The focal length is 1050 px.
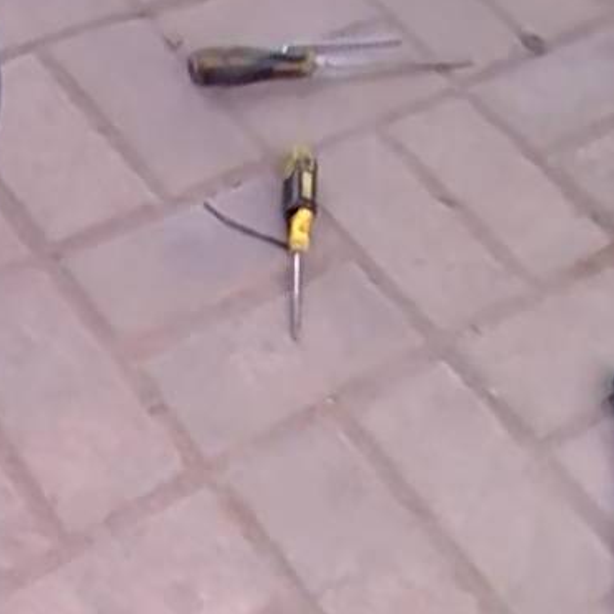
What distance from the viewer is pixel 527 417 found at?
69.2 centimetres

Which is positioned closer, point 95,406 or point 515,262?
point 95,406

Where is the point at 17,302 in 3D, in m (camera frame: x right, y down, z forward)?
(-0.189, -0.003, 0.675)

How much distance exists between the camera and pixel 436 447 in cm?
66.5

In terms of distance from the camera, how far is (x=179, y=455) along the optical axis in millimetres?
629

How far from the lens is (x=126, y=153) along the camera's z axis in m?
0.74

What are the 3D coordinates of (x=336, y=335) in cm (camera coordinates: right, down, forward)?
(2.0, 1.9, 69.3)

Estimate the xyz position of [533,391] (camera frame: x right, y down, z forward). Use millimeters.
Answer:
(151, 57, 704)

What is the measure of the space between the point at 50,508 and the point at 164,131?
29.0cm

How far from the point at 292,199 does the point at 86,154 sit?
0.489 feet

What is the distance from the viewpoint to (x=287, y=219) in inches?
28.45

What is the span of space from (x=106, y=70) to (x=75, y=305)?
0.658 ft

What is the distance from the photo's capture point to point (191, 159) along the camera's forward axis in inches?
29.25

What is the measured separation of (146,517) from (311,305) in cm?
18.7

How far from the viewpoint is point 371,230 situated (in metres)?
0.73

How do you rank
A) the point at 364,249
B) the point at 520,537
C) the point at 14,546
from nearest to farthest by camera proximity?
the point at 14,546 → the point at 520,537 → the point at 364,249

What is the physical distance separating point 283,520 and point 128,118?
31.7cm

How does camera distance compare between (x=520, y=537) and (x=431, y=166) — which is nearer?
(x=520, y=537)

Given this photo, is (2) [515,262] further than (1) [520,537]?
Yes

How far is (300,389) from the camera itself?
671 millimetres

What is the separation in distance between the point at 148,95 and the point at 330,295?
0.671 feet

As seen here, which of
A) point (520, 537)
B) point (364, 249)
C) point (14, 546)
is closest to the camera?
point (14, 546)

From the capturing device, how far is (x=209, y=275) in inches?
27.49
